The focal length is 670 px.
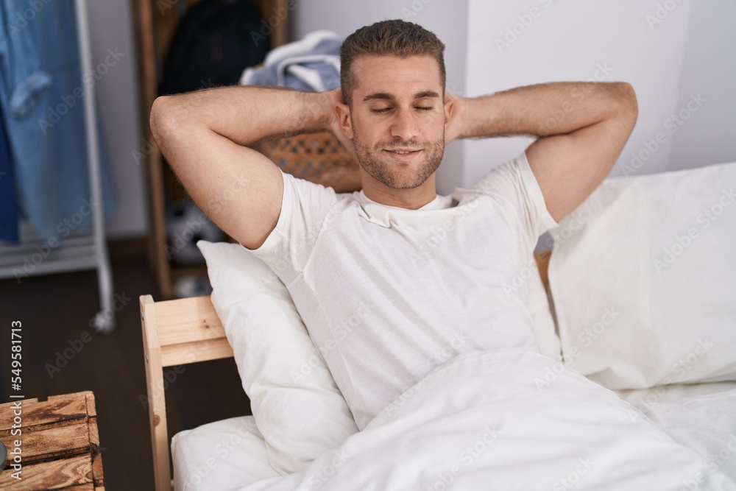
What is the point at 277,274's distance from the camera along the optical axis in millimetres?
1298

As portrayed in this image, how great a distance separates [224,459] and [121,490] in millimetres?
727

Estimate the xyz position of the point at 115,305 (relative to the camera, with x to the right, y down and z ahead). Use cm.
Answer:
(-102, 24, 271)

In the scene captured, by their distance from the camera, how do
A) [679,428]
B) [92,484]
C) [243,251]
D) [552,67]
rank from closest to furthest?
1. [92,484]
2. [679,428]
3. [243,251]
4. [552,67]

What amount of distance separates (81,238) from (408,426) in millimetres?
2302

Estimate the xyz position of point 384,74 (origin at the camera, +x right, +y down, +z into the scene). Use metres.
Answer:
(0.03, -0.32, 1.25)

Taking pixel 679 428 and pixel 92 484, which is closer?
pixel 92 484

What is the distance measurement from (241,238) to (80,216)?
1.78 m

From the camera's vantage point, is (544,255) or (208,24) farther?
(208,24)

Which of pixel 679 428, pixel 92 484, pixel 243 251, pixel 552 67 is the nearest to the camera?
pixel 92 484

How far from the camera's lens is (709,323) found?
129cm

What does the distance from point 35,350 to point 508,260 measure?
70.6 inches

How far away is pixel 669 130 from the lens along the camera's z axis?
175 centimetres

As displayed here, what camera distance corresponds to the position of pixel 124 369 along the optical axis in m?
2.26

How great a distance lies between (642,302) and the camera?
1335mm

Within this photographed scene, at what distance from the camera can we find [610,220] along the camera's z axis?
141cm

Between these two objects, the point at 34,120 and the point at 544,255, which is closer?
the point at 544,255

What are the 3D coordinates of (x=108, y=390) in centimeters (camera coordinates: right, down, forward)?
(-83, 46, 214)

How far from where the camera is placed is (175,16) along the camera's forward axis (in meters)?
2.69

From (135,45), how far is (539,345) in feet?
7.32

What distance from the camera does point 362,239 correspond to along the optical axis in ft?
4.13

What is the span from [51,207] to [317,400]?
177 cm

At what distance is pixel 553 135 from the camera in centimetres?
144
